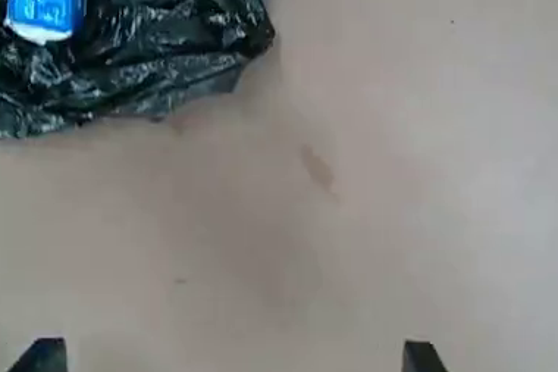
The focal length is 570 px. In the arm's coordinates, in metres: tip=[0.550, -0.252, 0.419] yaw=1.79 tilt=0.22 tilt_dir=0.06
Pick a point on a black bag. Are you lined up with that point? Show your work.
Black bag: pixel (146, 22)
Spot straight below the gripper: (282, 68)
Offset right in the image: about -0.127 m
Offset up in the image: about 0.046 m
Image right, in the arm's axes = (cos(yaw), sin(yaw)) = (cos(1.79), sin(1.79)) = (-0.217, 0.976)
Image up, in the arm's axes = (-sin(yaw), cos(yaw)) = (-0.976, -0.217)
Move = offset right * image right + offset up * image up = -0.127 * (-0.217, 0.976) + 0.046 * (-0.976, -0.217) = (-0.017, -0.134) m
Goal = tip + move = (0.550, -0.252) + (-0.017, -0.134) = (0.533, -0.386) m
Length of the move = sqrt((-0.017)^2 + (-0.134)^2) = 0.135 m
Lined up (within 0.02 m)? 0.135 >= 0.02, so no
